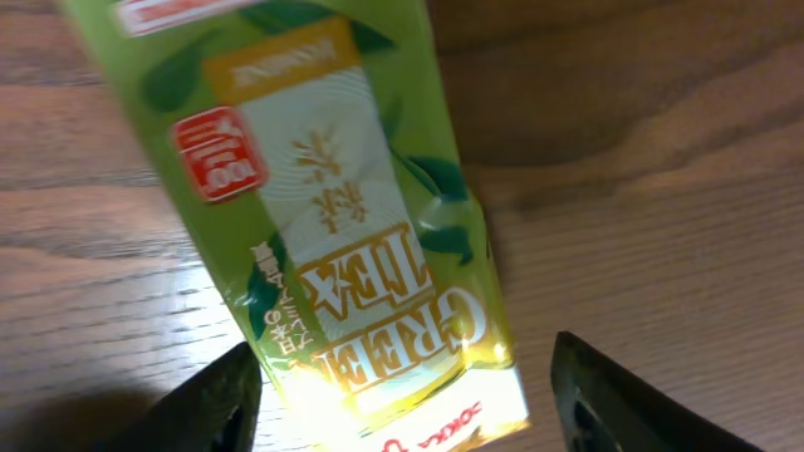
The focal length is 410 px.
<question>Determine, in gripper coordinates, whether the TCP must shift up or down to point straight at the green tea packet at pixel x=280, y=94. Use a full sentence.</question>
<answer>In the end effector's frame, the vertical direction toward the green tea packet at pixel x=280, y=94 is up.</answer>
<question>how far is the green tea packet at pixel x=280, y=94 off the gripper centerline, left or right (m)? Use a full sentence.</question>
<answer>Seen from the wrist camera, the green tea packet at pixel x=280, y=94 is offset from the fingertips by 0.023m left.</answer>
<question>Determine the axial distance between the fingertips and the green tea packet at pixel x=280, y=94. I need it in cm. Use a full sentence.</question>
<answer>Moving straight along its axis, the tool tip reaches the level of the green tea packet at pixel x=280, y=94 after 1.2cm.</answer>
